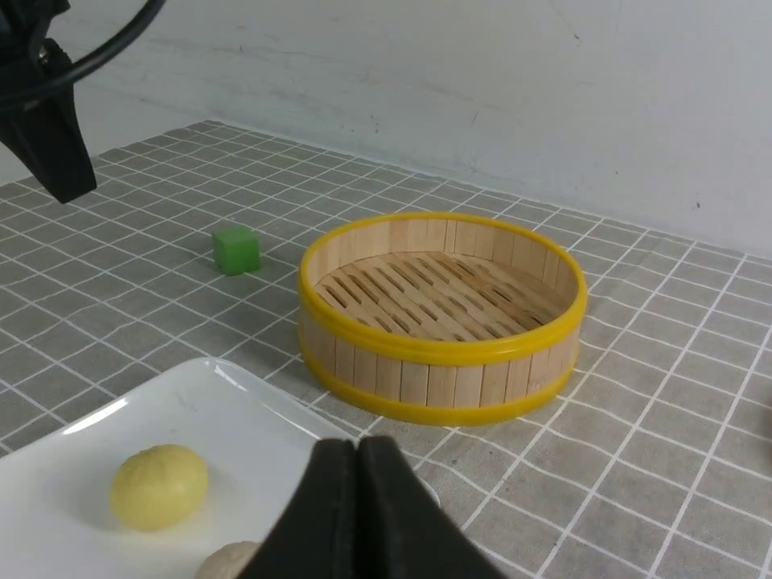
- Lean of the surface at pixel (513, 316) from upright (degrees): 89 deg
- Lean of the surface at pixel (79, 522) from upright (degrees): 88 deg
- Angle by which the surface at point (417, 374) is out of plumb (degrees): 4 deg
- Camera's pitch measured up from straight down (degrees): 61 deg
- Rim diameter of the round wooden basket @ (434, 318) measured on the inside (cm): 21.0 centimetres
